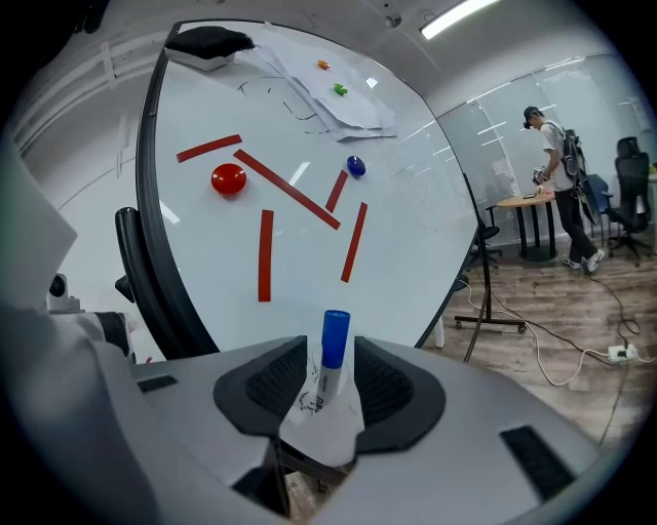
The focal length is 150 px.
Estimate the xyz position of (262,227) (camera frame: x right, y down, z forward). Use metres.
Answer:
(-0.060, -0.030, 0.128)

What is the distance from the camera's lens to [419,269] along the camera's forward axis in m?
0.252

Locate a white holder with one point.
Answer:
(327,436)

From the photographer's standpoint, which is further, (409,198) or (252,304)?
(409,198)

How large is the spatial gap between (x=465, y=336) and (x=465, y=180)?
1.129 m

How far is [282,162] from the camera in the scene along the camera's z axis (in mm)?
141

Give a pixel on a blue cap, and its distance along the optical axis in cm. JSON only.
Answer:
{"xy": [333, 330], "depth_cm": 9.6}

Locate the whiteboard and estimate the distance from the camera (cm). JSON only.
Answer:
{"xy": [308, 123], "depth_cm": 16.1}

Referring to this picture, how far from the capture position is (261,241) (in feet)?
0.415

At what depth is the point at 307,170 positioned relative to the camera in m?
0.155

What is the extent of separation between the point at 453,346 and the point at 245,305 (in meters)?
1.401

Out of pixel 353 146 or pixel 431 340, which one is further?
pixel 431 340

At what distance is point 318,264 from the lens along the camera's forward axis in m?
0.153

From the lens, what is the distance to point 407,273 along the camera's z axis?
230 mm

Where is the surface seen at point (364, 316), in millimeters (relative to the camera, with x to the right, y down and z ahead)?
(41, 67, 178)

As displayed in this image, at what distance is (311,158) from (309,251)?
110mm

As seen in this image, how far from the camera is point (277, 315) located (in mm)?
128

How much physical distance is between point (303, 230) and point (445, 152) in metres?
0.803

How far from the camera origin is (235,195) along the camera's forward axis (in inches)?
4.61

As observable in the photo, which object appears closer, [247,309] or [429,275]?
[247,309]
